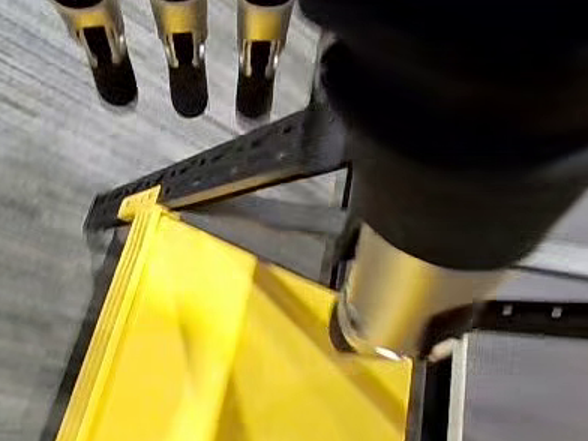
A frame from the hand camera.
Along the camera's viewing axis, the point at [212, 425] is 43 centimetres out.
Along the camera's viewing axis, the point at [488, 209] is 12 centimetres out.
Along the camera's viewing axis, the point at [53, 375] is 56 centimetres out.
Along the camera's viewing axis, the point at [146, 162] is 67 centimetres out.
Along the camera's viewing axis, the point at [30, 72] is 58 centimetres out.
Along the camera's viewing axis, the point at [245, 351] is 46 centimetres out.
